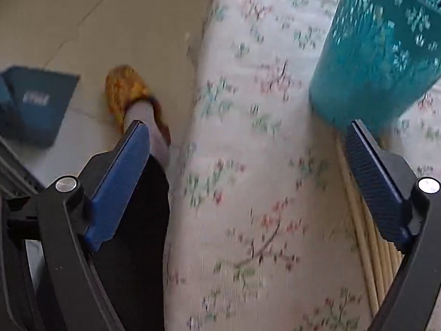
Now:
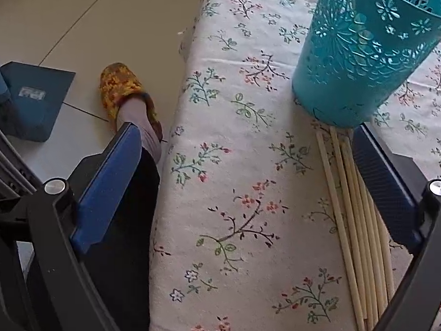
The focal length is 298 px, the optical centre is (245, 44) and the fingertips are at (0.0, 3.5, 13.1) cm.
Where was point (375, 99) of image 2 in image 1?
[397, 109]
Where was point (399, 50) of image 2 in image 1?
[428, 60]
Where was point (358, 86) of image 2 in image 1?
[382, 96]
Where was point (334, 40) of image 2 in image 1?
[358, 49]
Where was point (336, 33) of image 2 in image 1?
[361, 41]
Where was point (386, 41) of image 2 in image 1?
[414, 51]
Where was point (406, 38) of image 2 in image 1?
[436, 49]
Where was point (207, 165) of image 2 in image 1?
[222, 185]
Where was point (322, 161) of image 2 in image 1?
[343, 175]
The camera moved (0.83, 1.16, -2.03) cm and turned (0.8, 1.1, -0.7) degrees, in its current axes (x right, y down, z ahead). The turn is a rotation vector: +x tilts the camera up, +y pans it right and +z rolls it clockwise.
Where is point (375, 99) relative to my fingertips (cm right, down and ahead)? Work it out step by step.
Same point in image 1: (397, 109)
Lens distortion: too large to triangulate
Depth by eye ~ 25.5 cm
Right of the camera ~ 12.1 cm
Down from the camera ~ 5.1 cm
Offset = (right, down, depth) - fingertips = (12.1, 5.1, 25.5) - (0.0, 3.5, 13.1) = (12.1, 1.6, 12.4) cm
Between the fingers? no
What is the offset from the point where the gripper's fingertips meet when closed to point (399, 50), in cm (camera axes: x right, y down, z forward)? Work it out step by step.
Same point in image 1: (428, 60)
Lens distortion: too large to triangulate
Depth by eye ~ 20.6 cm
Right of the camera ~ 11.8 cm
Down from the camera ~ 0.4 cm
Offset = (right, down, depth) - fingertips = (11.8, 0.4, 20.6) - (0.0, 3.5, 13.1) = (11.8, -3.1, 7.5) cm
Between the fingers? no
